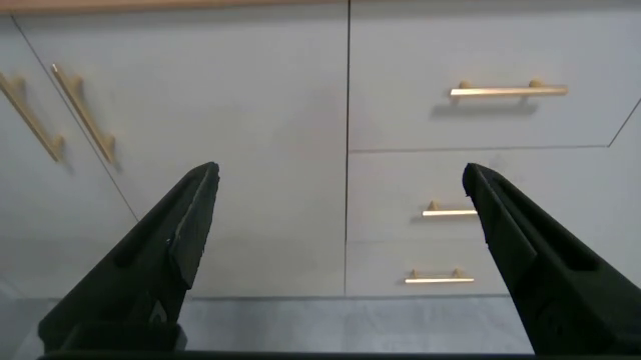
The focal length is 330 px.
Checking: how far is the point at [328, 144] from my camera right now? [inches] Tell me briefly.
Measured from the camera, the point at [328, 144] is 19.0in away.
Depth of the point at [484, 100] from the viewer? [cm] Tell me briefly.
Looking through the camera, the point at [484, 100] is about 43.4cm away.
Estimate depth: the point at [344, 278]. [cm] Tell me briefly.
The distance from the camera to the point at [344, 278] is 72.9cm.
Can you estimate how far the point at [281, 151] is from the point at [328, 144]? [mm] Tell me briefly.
A string stretched from the point at [328, 144] to the point at [281, 151] would measure 70mm.
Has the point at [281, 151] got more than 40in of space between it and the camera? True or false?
false
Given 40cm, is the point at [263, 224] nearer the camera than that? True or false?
false
